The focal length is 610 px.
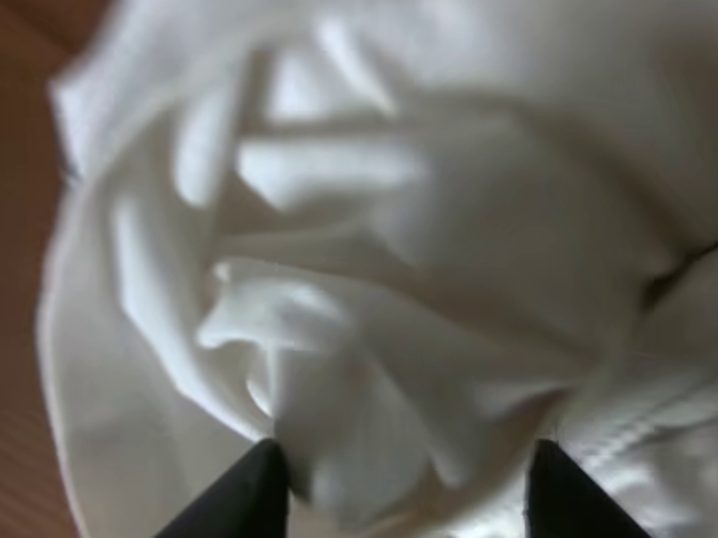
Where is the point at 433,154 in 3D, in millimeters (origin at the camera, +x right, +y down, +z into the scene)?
(17, -26, 136)

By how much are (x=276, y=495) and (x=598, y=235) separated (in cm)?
8.7

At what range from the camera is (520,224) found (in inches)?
5.18

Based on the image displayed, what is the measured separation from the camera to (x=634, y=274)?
131 mm

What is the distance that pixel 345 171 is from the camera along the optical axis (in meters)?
0.144

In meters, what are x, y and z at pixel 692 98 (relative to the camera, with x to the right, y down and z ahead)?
(0.072, -0.037, 0.124)

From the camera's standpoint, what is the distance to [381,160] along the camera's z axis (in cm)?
14.1

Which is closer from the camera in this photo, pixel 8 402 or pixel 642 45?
pixel 642 45

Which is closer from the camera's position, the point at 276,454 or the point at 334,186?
the point at 276,454

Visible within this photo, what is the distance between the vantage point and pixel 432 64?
0.138 m

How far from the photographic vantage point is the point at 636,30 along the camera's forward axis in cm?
12.5

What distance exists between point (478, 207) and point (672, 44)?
0.054m

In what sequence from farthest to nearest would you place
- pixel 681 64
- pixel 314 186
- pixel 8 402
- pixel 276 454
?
pixel 8 402, pixel 314 186, pixel 681 64, pixel 276 454

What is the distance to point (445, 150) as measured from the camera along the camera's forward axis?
0.445 feet

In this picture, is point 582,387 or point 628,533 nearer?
point 628,533

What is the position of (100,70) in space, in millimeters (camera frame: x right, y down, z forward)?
(-72, -56, 177)

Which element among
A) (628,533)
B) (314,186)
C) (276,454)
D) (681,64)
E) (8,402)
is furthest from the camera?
(8,402)

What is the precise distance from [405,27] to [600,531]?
4.49 inches

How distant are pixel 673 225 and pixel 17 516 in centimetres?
26.0

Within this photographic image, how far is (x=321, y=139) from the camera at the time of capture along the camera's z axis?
146 mm

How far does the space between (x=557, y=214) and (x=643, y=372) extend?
39 millimetres

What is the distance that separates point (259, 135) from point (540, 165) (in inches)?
2.68

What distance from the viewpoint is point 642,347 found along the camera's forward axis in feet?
0.421
